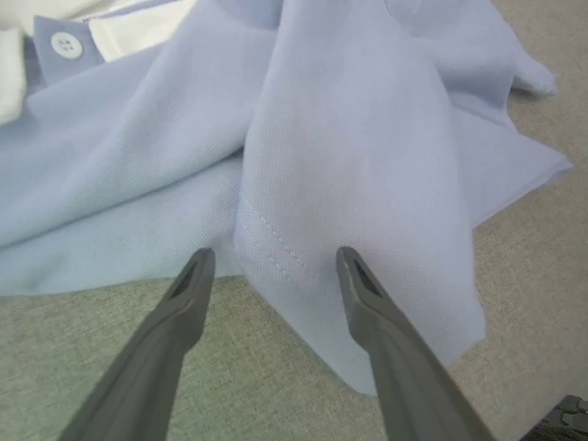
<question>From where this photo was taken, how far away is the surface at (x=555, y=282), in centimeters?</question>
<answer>approx. 16.8 centimeters</answer>
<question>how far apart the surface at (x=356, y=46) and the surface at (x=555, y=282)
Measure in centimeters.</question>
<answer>approx. 16.8 centimeters</answer>
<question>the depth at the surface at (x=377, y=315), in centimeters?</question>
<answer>approx. 7.6 centimeters</answer>
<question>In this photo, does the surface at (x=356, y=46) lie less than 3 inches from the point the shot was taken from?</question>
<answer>no</answer>
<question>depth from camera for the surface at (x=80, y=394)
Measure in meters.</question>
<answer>approx. 0.109 meters</answer>
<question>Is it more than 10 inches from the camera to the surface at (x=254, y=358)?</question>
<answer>no</answer>
